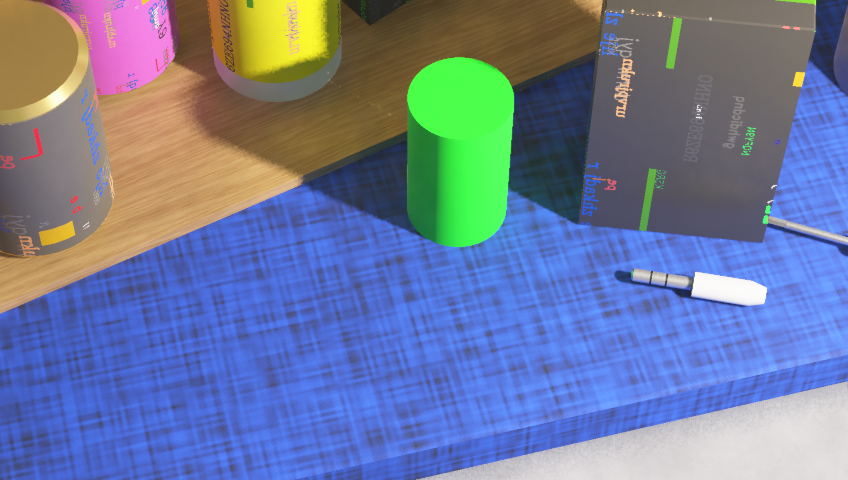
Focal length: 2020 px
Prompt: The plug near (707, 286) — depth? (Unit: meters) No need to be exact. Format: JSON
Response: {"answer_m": 0.97}

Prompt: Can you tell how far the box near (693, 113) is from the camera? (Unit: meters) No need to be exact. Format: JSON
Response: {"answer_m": 0.92}

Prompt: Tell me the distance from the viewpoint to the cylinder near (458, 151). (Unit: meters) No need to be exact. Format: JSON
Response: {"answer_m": 0.93}

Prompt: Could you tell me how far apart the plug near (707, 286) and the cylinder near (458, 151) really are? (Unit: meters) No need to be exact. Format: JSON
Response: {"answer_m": 0.14}

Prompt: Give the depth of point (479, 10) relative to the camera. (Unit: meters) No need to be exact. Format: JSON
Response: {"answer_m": 1.07}

